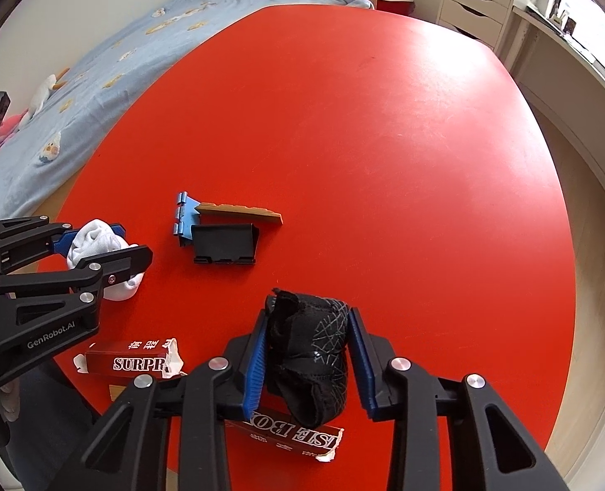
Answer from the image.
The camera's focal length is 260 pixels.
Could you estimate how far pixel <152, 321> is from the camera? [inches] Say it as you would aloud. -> six inches
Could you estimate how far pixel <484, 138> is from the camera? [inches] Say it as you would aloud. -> seven inches
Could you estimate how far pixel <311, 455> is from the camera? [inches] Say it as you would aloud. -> four inches
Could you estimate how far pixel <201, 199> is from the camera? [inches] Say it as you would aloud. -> seven inches
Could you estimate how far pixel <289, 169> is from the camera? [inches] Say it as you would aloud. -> seven inches
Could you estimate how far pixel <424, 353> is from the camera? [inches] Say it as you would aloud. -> five inches
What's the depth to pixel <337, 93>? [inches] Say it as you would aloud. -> eight inches
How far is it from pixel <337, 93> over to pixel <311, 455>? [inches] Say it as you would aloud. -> eleven inches
